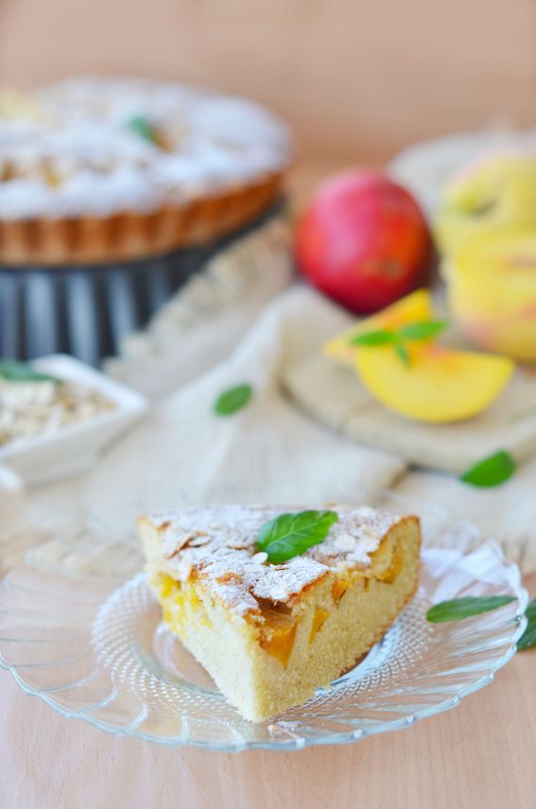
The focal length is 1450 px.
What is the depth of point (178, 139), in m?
0.84
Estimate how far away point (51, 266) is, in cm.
74.3
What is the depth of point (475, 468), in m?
0.61
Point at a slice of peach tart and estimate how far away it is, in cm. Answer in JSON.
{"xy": [280, 593], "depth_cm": 46.9}
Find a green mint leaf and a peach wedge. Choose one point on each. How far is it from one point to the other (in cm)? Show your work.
Green mint leaf: pixel (465, 608), depth ≈ 49.6 cm
Peach wedge: pixel (432, 380), depth ≈ 66.0 cm
Offset across the image ≈ 8.1 cm
Depth offset = 66.0 - 49.6 = 16.4 cm
Straight-line distance = sqrt(offset across the image^2 + depth offset^2) = sqrt(8.1^2 + 16.4^2) = 18.3 cm
